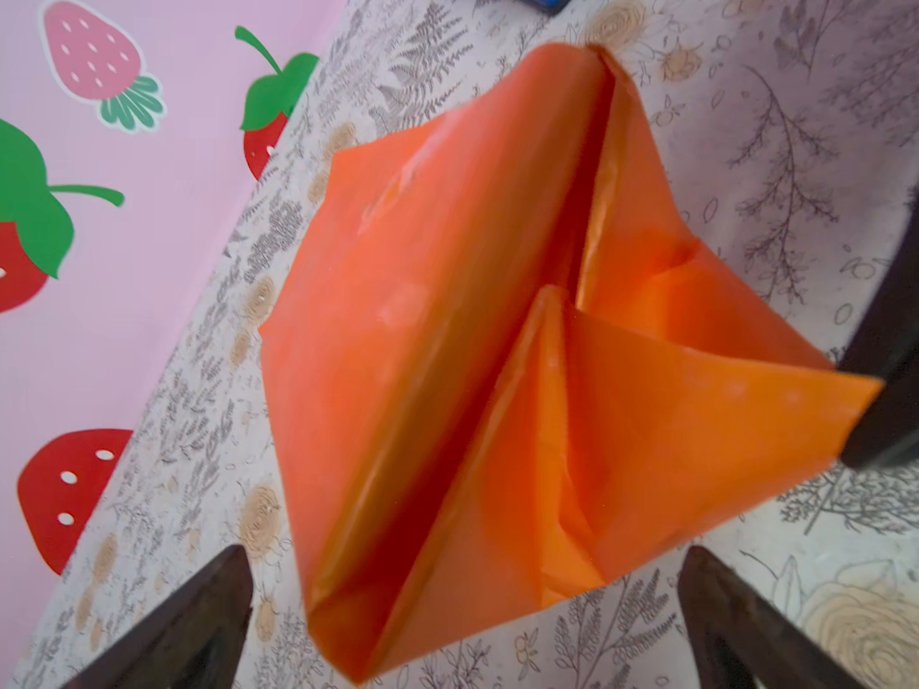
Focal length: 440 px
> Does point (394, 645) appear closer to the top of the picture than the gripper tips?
no
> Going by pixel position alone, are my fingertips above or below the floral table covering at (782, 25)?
below
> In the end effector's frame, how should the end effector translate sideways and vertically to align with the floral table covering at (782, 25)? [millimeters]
139 mm to the right / 108 mm up
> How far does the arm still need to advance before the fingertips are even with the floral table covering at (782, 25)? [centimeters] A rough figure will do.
approximately 17 cm
